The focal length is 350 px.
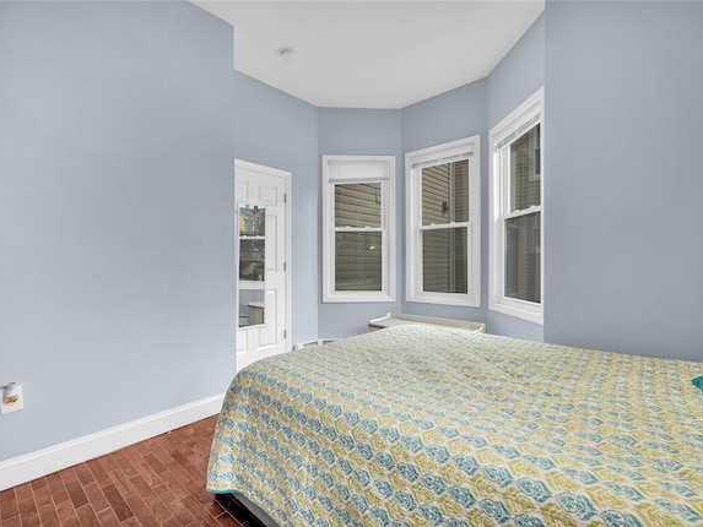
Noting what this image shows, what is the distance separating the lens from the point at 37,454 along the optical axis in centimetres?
183

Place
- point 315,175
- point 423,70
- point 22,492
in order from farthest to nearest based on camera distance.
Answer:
point 315,175
point 423,70
point 22,492

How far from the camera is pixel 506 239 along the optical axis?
3.28 m

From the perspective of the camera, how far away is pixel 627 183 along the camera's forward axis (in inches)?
77.2

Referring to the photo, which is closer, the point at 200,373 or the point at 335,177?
the point at 200,373

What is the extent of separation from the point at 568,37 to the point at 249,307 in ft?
10.6

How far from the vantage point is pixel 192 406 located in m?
2.48

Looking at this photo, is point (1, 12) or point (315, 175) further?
point (315, 175)

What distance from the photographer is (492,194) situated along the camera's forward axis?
3.35 meters

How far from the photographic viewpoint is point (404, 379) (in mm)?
1407

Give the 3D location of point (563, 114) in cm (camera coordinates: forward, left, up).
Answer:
(228, -136, 95)

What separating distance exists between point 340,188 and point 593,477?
365 centimetres

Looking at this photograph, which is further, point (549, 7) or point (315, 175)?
point (315, 175)

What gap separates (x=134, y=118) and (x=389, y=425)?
7.66ft

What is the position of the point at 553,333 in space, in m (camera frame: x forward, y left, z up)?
(2.36, -1.34, -0.47)

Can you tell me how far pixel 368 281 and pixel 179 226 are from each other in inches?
89.3

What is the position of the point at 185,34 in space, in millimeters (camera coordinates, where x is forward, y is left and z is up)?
(2434, 1154, 1590)

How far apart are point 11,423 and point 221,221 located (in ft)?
5.32

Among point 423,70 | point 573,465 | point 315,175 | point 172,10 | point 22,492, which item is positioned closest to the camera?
point 573,465

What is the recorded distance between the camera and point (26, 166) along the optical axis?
70.2 inches

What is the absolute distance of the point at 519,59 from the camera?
282 centimetres

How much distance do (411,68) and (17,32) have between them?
9.02 ft

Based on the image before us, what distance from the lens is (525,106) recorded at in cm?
275
